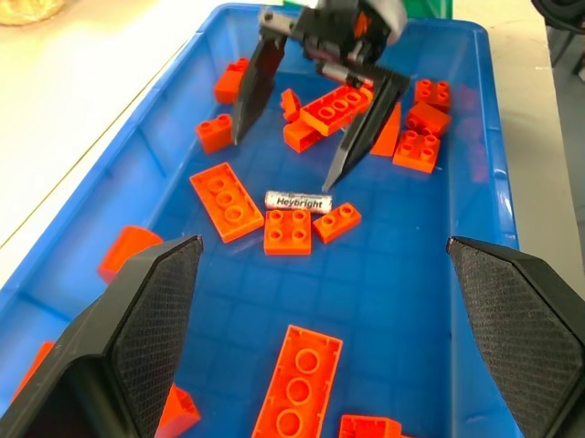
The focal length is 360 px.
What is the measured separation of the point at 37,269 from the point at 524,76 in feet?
1.399

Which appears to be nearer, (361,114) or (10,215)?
(361,114)

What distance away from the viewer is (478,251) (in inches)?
3.38

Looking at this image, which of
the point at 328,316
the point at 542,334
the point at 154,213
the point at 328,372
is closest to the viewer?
the point at 542,334

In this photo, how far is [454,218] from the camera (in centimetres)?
23.4

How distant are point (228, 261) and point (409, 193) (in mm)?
135

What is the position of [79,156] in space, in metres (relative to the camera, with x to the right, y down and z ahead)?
(-0.176, -0.054, 0.296)

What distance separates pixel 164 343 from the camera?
0.238 feet

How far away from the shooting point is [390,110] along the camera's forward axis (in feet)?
0.697

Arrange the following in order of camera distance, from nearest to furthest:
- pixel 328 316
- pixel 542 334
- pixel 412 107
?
1. pixel 542 334
2. pixel 328 316
3. pixel 412 107

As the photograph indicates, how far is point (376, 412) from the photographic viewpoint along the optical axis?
0.587 ft

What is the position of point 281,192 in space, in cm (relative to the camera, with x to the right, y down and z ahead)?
(-0.8, -1.9, 24.8)

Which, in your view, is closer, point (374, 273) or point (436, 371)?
point (436, 371)

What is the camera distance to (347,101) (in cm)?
28.1

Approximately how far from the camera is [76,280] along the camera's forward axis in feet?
0.638

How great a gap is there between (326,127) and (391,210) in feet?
0.249

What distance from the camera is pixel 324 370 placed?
182 millimetres

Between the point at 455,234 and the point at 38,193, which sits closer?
the point at 455,234

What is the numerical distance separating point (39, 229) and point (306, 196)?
0.631ft

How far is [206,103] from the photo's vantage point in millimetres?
307

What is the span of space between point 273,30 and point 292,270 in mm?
157

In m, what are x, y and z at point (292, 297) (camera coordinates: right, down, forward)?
(0.000, 0.046, 0.216)

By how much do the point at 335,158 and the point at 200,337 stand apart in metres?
0.130
